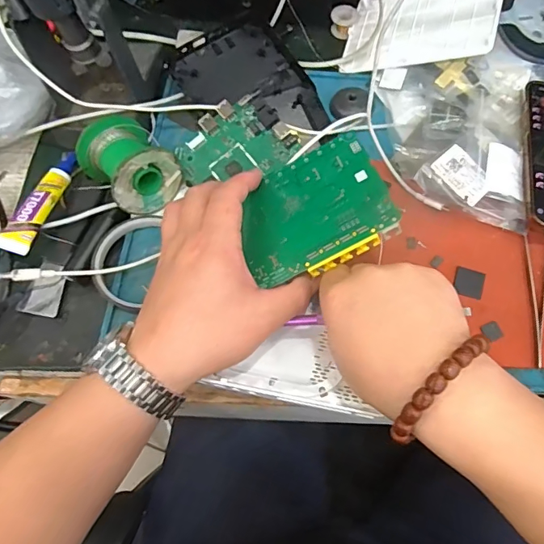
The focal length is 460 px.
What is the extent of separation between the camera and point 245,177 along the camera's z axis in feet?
1.157

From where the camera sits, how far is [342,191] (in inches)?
13.58

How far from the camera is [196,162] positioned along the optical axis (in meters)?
0.441

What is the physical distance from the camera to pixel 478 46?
1.320ft

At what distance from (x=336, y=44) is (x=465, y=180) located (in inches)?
9.81

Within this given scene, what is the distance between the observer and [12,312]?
16.93 inches

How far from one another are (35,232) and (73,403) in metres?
0.197

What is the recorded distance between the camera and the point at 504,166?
0.386m

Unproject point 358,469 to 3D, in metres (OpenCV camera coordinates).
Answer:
(0.123, 0.272, 0.614)

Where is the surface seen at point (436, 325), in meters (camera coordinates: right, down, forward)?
(0.101, 0.032, 0.266)

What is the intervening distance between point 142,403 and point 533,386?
300mm

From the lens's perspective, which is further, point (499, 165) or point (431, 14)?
point (431, 14)

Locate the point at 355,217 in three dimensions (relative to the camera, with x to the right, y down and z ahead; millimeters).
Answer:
(64, -40, 332)

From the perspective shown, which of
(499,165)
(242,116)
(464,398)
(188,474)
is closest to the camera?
(464,398)

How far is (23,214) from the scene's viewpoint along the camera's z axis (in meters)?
0.437

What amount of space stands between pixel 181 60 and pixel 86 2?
10.0cm

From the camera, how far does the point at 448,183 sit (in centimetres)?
37.4

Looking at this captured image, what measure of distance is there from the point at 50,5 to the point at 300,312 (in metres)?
0.309

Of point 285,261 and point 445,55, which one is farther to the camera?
point 445,55

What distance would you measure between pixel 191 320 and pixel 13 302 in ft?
0.667

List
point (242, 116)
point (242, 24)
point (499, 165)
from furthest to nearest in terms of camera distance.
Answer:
point (242, 24), point (242, 116), point (499, 165)

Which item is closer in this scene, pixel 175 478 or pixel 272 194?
pixel 272 194

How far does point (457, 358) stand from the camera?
0.804 ft
